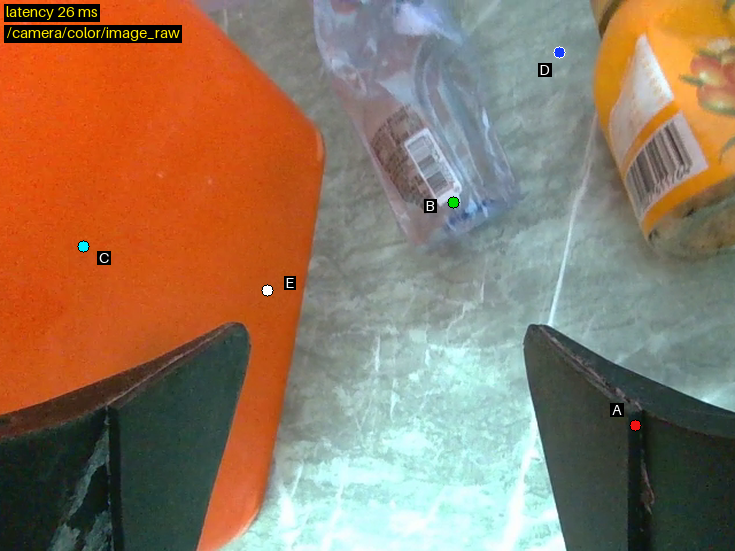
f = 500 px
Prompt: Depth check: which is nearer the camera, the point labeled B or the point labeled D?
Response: The point labeled B.

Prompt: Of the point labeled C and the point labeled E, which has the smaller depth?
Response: The point labeled C.

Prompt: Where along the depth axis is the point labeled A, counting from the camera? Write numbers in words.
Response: Eight centimetres.

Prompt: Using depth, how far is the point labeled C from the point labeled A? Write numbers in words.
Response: Sixteen centimetres.

